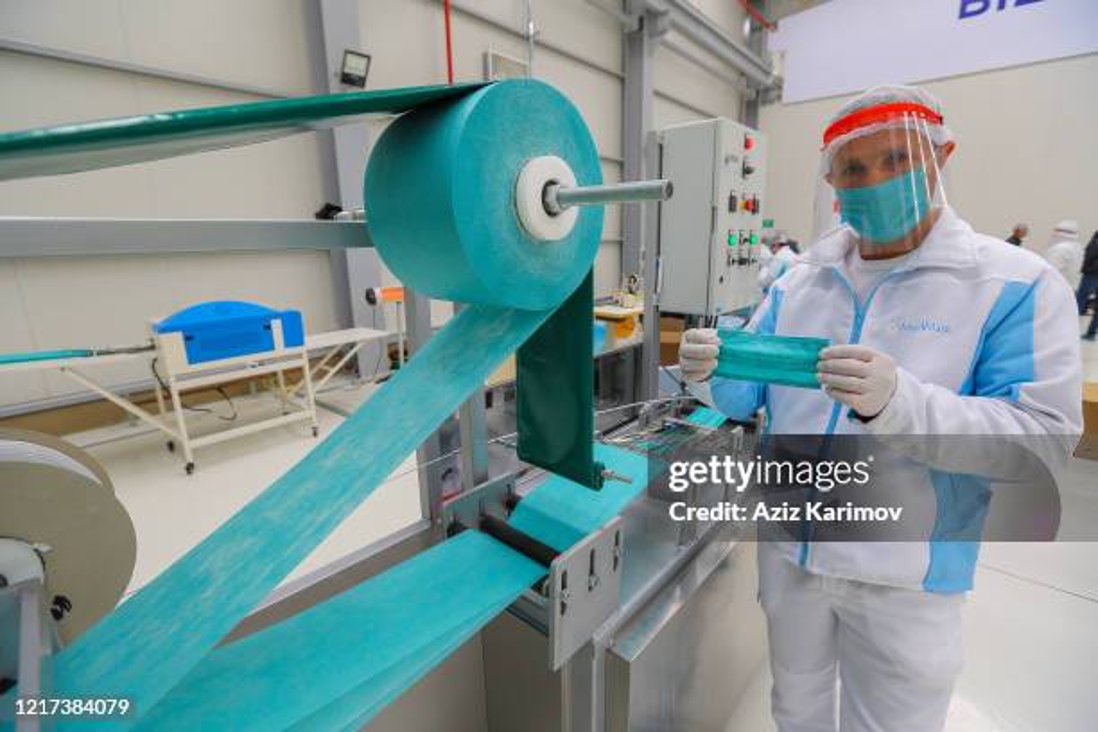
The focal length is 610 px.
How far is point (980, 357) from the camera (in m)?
0.988
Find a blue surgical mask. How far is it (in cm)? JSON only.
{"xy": [885, 207], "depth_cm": 102.1}
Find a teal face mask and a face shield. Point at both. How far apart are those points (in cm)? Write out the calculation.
Teal face mask: pixel (770, 357), depth ~ 93.7 cm
Face shield: pixel (883, 173), depth ~ 100.6 cm
Gap in the image plane ~ 37.1 cm
Depth gap = 100.6 - 93.7 = 6.9 cm
Distance = sqrt(gap in the image plane**2 + depth gap**2) = sqrt(37.1**2 + 6.9**2) = 37.7 cm
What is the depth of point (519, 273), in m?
0.689
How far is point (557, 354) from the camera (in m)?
0.868
